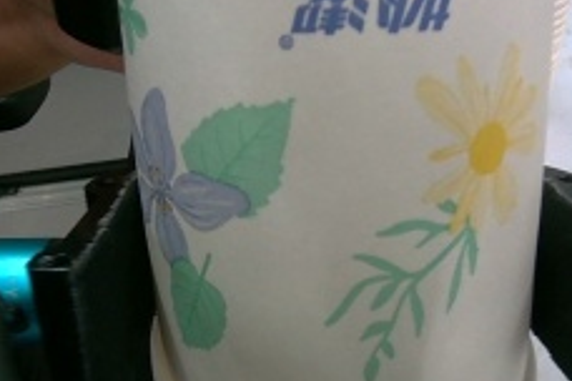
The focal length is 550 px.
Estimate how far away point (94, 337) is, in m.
0.079
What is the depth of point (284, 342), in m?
0.080
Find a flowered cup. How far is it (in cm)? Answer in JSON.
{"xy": [337, 51], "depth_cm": 6.4}
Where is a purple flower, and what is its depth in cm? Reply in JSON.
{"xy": [204, 199], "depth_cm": 7.6}
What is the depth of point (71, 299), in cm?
7.5
